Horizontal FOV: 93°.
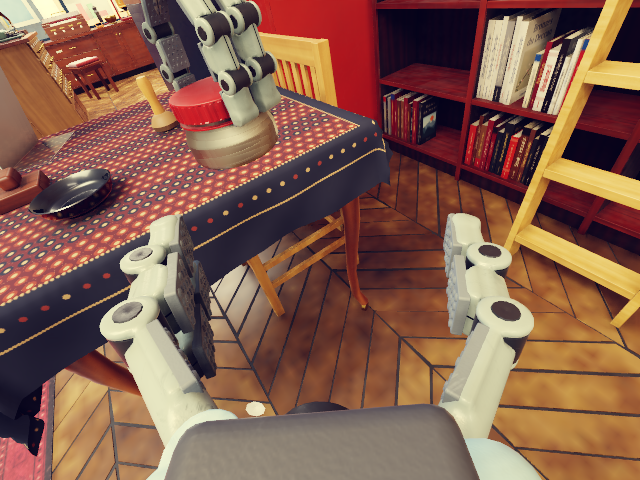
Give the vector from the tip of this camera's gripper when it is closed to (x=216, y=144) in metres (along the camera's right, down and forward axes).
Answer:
(-0.083, -0.077, 0.097)

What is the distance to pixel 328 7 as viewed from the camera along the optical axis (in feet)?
4.522

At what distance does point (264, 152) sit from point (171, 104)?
0.256 feet

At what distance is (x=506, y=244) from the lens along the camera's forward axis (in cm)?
114.1

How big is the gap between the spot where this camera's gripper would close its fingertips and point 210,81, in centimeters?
20.4

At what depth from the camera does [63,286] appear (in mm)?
438

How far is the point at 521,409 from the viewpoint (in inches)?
32.99

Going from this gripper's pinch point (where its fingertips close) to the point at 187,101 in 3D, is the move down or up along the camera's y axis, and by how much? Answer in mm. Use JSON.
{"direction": "up", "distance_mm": 107}

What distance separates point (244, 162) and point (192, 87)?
0.261 feet

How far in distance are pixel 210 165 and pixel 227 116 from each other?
0.047 meters

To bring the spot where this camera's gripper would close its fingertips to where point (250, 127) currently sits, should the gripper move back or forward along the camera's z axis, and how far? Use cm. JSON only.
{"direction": "forward", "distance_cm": 9.9}

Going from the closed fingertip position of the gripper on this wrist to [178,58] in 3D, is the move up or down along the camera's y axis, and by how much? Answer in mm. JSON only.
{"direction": "up", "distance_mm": 152}

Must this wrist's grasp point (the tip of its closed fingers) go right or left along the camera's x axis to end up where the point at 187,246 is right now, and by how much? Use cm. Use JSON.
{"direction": "left", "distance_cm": 5.7}

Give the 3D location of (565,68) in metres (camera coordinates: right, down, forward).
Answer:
(0.811, -0.567, 1.002)

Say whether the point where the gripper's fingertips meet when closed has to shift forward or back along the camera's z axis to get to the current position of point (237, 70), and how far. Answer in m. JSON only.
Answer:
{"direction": "forward", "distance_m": 0.057}

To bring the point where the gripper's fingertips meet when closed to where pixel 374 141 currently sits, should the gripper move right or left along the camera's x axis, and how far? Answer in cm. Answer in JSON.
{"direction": "right", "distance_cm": 11.5}

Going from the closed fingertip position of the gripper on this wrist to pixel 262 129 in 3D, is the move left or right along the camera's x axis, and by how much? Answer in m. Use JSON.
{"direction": "left", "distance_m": 0.048}

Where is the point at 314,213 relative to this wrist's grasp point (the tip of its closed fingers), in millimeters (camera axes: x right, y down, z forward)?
(-12, -57, 491)

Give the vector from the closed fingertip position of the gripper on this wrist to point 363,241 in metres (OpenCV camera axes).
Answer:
(0.202, 0.006, 1.262)

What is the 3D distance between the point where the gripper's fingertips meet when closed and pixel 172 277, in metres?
0.069
